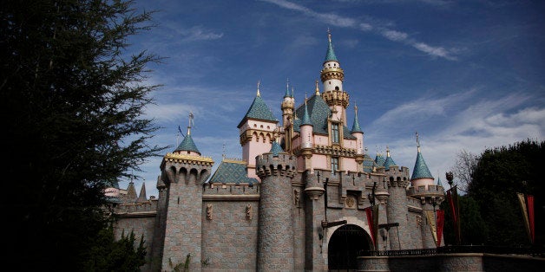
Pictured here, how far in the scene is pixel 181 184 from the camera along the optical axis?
25469 mm

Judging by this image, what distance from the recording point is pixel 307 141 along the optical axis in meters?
32.8

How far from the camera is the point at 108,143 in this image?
38.0ft

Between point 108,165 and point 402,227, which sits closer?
point 108,165

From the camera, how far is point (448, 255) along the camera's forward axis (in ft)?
59.9

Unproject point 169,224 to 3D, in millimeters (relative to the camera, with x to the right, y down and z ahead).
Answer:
(-6083, 5262, 24266)

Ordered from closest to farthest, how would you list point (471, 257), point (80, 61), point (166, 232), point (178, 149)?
point (80, 61), point (471, 257), point (166, 232), point (178, 149)

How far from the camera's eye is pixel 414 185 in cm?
3356

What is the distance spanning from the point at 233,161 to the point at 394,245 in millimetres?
13753

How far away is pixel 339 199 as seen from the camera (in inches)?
1044

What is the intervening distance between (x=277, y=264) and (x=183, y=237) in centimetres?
573

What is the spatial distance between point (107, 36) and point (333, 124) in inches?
992

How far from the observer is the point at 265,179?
2542 centimetres

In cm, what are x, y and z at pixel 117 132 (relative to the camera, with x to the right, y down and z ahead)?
(-444, -11, 1175)

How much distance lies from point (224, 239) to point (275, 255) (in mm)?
3462

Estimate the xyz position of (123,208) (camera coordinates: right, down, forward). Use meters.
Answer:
(-10.34, 5.03, 28.50)

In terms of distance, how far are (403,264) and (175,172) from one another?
1414 cm

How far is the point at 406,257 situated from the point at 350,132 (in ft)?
54.4

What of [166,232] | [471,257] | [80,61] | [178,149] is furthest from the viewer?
[178,149]

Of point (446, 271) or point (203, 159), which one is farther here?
point (203, 159)

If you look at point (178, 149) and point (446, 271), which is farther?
point (178, 149)

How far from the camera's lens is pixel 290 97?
4166cm

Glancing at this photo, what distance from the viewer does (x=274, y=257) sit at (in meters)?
23.4
